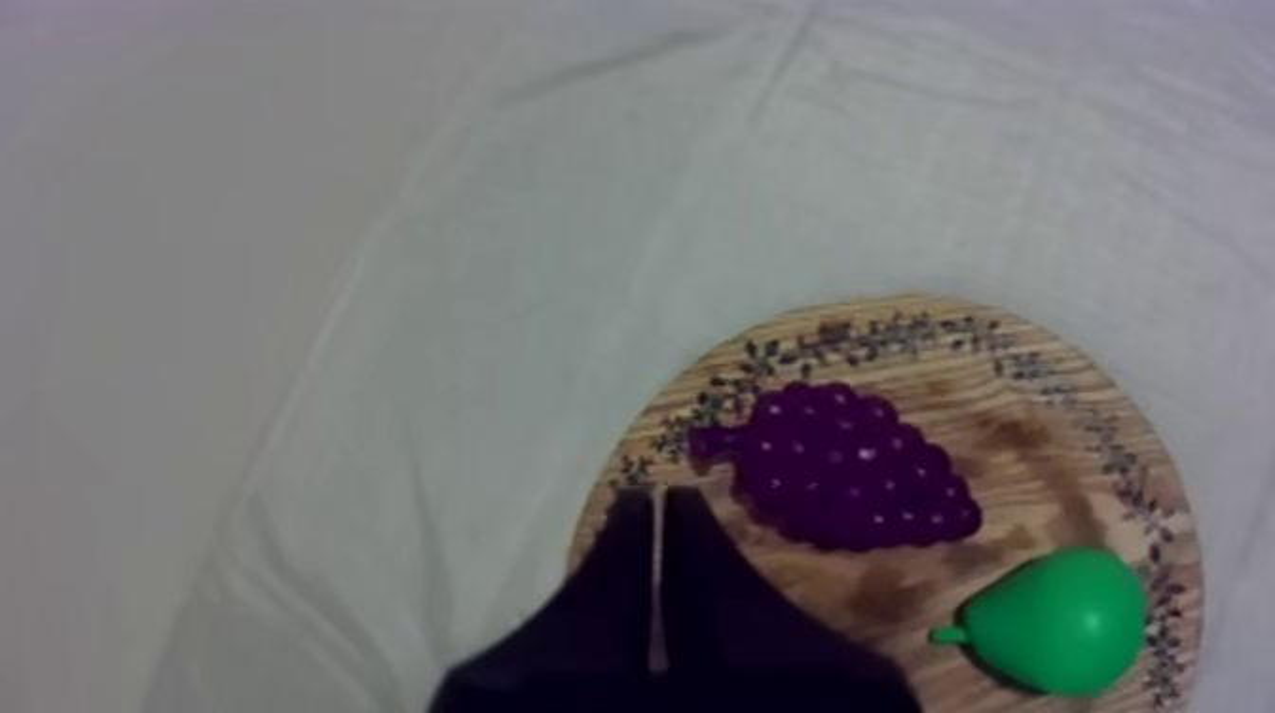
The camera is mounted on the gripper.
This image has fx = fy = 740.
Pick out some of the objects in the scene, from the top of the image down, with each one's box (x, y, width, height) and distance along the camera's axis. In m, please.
- round wooden board: [569, 296, 634, 417]; 0.314 m
- purple toy grapes: [689, 383, 294, 167]; 0.302 m
- green toy pear: [932, 548, 216, 148]; 0.248 m

